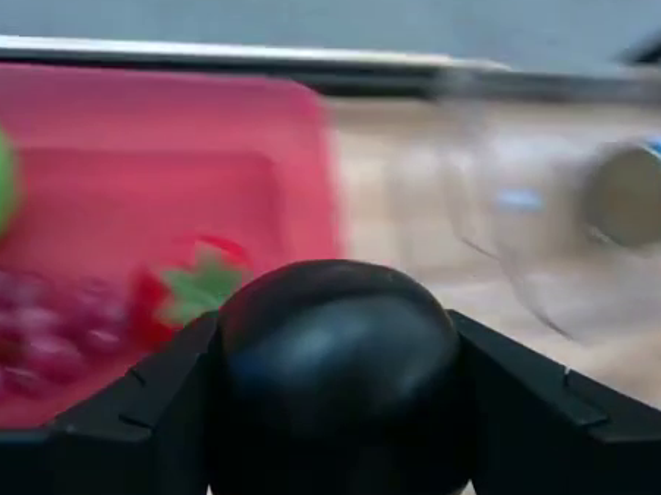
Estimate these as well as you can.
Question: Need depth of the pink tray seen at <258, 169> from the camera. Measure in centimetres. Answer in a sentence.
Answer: The camera sees the pink tray seen at <258, 169> at a depth of 31.1 cm.

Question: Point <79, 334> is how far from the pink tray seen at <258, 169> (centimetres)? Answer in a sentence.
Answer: The direct distance between the pink tray seen at <258, 169> and point <79, 334> works out to 15.1 cm.

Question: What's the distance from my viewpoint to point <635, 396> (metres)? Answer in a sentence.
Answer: Point <635, 396> has a depth from the camera of 0.374 m.

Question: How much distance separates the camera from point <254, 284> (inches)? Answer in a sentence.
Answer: In this image, the depth of point <254, 284> is roughly 3.8 in.

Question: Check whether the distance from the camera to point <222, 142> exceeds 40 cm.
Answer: No.

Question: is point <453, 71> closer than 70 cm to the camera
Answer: Yes.

